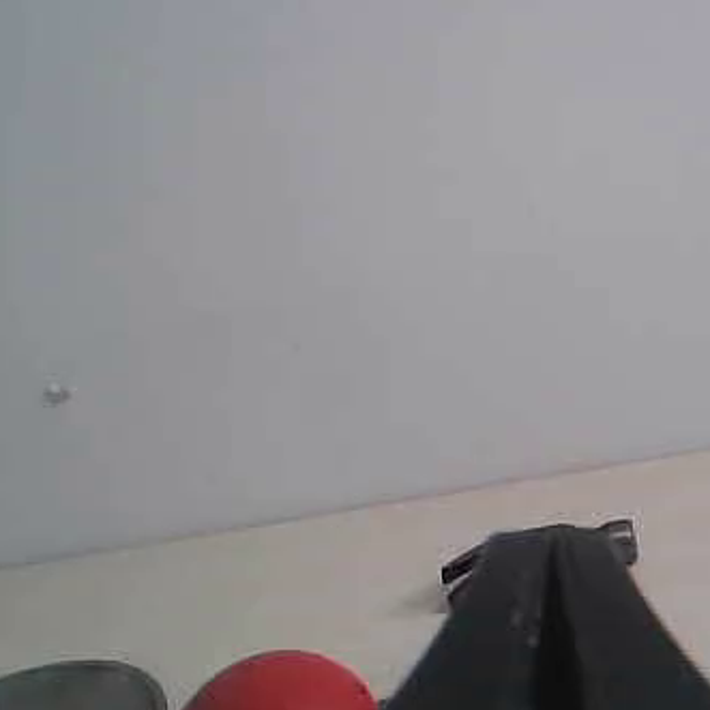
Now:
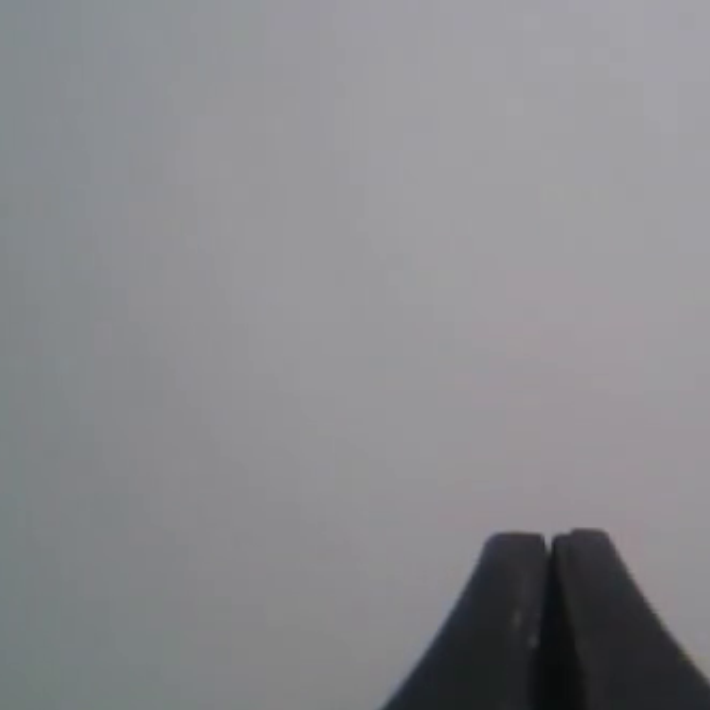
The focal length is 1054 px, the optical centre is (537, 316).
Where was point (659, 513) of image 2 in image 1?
[568, 42]
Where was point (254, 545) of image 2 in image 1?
[142, 7]
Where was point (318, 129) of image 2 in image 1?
out of view
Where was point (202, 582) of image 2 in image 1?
[85, 39]
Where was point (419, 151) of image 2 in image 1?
out of view
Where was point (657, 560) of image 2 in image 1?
[558, 92]
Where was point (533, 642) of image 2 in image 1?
on the gripper
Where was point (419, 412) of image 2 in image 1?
out of view
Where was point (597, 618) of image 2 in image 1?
on the gripper
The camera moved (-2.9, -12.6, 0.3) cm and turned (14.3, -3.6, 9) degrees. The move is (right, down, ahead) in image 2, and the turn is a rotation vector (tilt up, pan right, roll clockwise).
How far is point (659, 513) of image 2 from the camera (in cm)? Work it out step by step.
Same point in image 1: (568, 42)
Lens distortion: small
With the camera's turn undone = (568, 42) rotated by (-14.3, 3.6, -9) degrees = (611, 303)
Disparity in y = 303 - 513 = -210 px
Pixels from centre = 303 - 316 = -13 px
Depth = (focal length × move down - pixels from centre × move ahead) / disparity = (1054 × (-12.6) - (-13) × 0.3) / (-210) = (-13280.4 - (-3.9)) / (-210) = -13276.5 / (-210) = 63.2 cm
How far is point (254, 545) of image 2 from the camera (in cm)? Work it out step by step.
Same point in image 1: (142, 7)
Lens distortion: small
With the camera's turn undone = (142, 7) rotated by (-14.3, 3.6, -9) degrees = (207, 337)
Disparity in y = 337 - 545 = -208 px
Pixels from centre = 337 - 316 = 21 px
Depth = (focal length × move down - pixels from centre × move ahead) / disparity = (1054 × (-12.6) - 21 × 0.3) / (-208) = (-13280.4 - 6.3) / (-208) = -13286.7 / (-208) = 63.9 cm
